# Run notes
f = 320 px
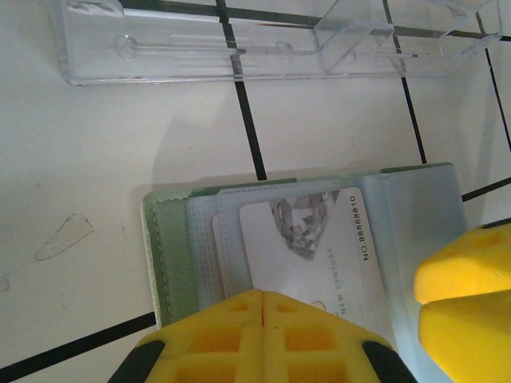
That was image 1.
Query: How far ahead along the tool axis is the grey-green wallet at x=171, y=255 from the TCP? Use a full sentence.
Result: Projected onto the approach axis, the distance from the fingertips to the grey-green wallet at x=171, y=255 comes to 0.3 in.
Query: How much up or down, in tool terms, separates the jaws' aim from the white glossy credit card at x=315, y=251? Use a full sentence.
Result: In the gripper frame, the vertical correction needed to align with the white glossy credit card at x=315, y=251 is 0.2 in up.
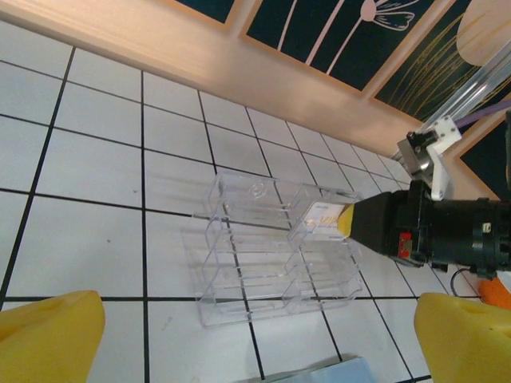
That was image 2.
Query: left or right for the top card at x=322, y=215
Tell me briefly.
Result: The top card at x=322, y=215 lies to the gripper's right.
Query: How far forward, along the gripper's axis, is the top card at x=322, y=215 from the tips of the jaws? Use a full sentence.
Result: The fingertips would draw level with the top card at x=322, y=215 after a forward move of 8.8 in.
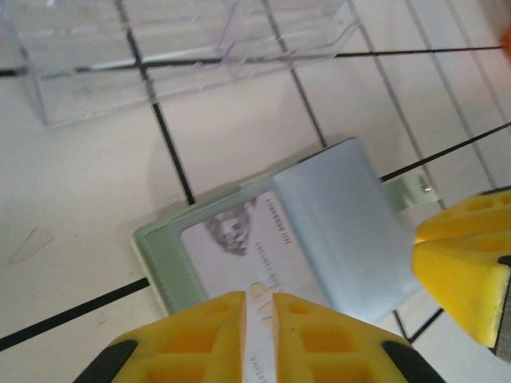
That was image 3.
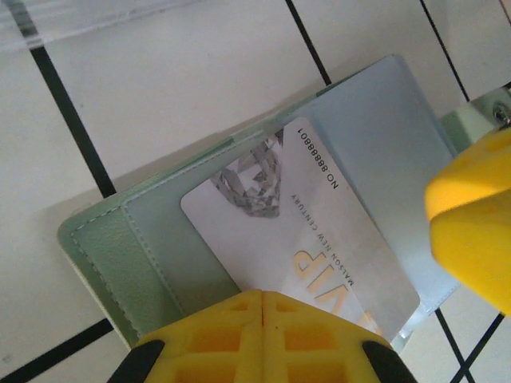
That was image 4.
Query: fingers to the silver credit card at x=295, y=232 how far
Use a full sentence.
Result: Right now, the silver credit card at x=295, y=232 is 1.1 in from the gripper tips.
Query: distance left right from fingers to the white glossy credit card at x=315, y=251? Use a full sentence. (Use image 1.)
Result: Measured left/right from the fingertips, the white glossy credit card at x=315, y=251 sits 0.8 in right.
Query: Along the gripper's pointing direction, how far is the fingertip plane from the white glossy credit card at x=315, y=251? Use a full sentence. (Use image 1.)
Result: The white glossy credit card at x=315, y=251 lies ahead of the gripper tips, along the gripper axis, by 0.8 in.
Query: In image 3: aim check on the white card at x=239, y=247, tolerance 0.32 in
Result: No
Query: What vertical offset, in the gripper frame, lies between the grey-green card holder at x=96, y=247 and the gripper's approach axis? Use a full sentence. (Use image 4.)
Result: The gripper's vertical error to the grey-green card holder at x=96, y=247, expressed in its own frame, is 0.9 in up.
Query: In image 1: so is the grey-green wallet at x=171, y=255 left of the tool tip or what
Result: Yes
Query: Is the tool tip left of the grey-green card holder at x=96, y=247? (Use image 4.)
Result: No
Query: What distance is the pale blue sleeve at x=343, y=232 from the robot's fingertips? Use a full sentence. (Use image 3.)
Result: The distance from the fingertips to the pale blue sleeve at x=343, y=232 is 3.8 in.
